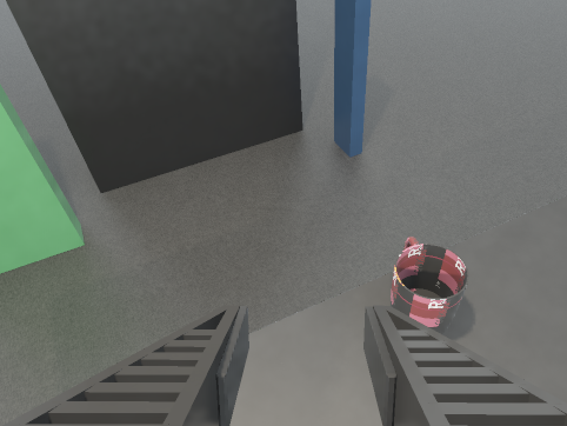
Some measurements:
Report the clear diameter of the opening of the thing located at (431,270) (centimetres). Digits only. 7.5
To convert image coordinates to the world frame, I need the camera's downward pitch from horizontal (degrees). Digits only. 43
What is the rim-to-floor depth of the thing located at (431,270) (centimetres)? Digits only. 7.8
